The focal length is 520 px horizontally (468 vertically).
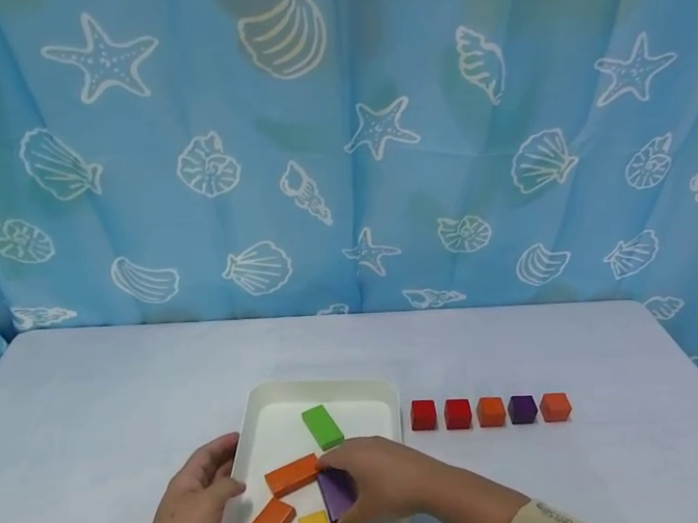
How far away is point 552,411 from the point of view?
631mm

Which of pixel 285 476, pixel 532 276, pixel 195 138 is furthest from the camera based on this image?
pixel 532 276

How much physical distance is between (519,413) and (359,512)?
262 mm

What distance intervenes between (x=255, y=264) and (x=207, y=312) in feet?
0.407

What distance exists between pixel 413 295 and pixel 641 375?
0.366 m

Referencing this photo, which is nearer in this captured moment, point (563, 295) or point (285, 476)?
point (285, 476)

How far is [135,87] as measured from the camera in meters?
0.601

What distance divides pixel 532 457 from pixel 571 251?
368mm

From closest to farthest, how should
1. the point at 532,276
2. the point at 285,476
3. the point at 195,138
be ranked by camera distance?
the point at 285,476 → the point at 195,138 → the point at 532,276

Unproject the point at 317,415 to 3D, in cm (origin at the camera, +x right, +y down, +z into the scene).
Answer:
(-4.0, 21.4, 64.7)

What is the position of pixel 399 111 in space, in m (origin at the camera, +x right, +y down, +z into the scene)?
(0.063, -0.204, 0.648)

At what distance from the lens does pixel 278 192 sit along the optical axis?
705 millimetres

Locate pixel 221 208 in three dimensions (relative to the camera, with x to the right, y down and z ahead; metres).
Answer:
(-0.166, -0.076, 0.714)

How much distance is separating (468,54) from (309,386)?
49.2 cm

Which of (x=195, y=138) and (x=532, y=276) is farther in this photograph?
(x=532, y=276)

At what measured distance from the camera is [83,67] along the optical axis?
0.584m

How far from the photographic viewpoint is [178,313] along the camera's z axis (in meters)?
0.814

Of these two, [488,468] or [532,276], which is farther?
[532,276]

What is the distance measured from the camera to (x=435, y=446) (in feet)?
2.001

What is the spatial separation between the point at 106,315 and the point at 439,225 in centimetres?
51.3

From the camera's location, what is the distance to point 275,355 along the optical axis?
746mm

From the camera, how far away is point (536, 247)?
0.776 metres

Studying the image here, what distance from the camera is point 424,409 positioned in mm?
642
